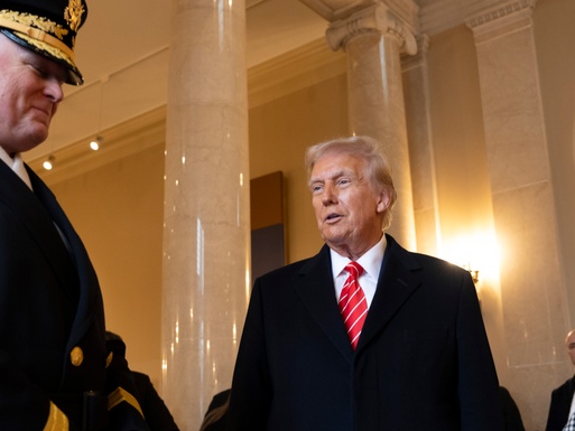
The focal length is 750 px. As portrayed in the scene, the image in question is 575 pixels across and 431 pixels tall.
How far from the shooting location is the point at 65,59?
1.62m

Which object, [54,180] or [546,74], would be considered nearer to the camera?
[546,74]

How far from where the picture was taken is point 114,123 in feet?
42.0

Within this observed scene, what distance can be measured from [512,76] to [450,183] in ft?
4.36

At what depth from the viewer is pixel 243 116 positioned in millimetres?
5888

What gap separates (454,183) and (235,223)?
12.1 feet

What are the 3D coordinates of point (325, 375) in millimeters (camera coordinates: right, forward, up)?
(110, 2135, -461)

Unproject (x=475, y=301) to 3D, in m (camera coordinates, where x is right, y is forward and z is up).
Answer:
(0.57, 2.23, -0.26)

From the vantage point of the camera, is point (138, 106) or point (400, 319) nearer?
point (400, 319)

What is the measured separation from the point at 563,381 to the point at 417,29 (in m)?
4.38

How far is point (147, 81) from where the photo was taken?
37.4 ft

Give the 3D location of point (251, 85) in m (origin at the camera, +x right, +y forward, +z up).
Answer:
(-0.52, 11.12, 1.90)

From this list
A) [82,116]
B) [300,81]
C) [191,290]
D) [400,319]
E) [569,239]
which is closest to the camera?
[400,319]

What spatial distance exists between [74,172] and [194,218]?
354 inches

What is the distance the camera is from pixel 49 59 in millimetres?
1596

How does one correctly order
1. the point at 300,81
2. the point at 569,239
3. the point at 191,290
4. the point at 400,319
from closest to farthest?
the point at 400,319 → the point at 191,290 → the point at 569,239 → the point at 300,81

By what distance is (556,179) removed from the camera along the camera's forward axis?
299 inches

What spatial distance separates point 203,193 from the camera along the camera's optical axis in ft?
17.9

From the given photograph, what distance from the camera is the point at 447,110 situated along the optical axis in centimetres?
863

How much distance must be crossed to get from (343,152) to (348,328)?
23.4 inches

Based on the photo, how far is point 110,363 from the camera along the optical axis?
178 centimetres

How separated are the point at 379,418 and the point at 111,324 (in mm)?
10947
